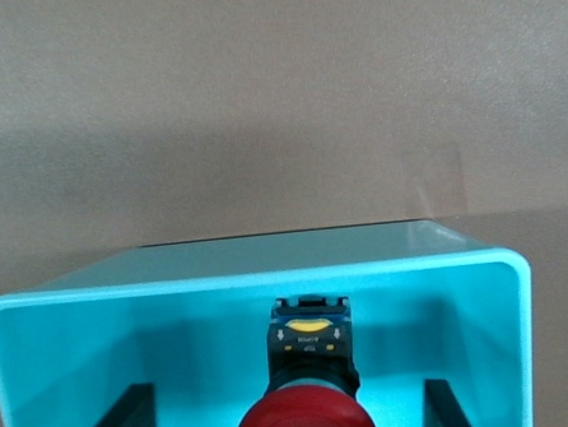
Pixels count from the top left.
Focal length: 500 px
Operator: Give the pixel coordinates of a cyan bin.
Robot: 508,319
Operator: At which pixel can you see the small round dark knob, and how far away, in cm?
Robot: I can't find the small round dark knob in this picture.
